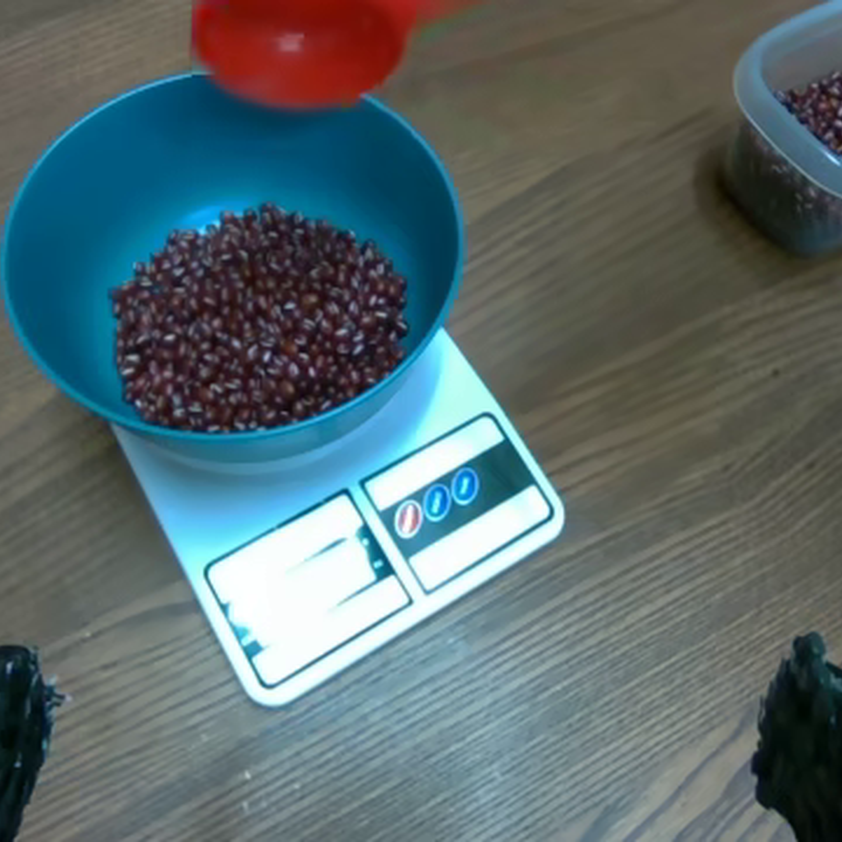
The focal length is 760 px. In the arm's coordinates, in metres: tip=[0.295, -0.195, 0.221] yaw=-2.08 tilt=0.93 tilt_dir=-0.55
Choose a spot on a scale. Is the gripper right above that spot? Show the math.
Scale: pixel (368, 574)
Spot straight below the gripper: (379, 767)
Offset right in the image ≈ -0.007 m
Offset up in the image ≈ 0.072 m
Image right, in the arm's axes = (cos(yaw), sin(yaw)) = (cos(-2.08), sin(-2.08)) = (-0.487, -0.873)
Image up, in the arm's axes = (-sin(yaw), cos(yaw)) = (0.873, -0.487)
Move = offset right · image right + offset up · image up = -0.007 · (-0.487, -0.873) + 0.072 · (0.873, -0.487) = (0.066, -0.029) m
Goal = tip + move = (0.295, -0.195) + (0.066, -0.029) = (0.361, -0.224) m
Distance to move = √(0.066² + (-0.029)²) = 0.072 m
Lined up (within 0.02 m)? 0.072 ≥ 0.02, so no
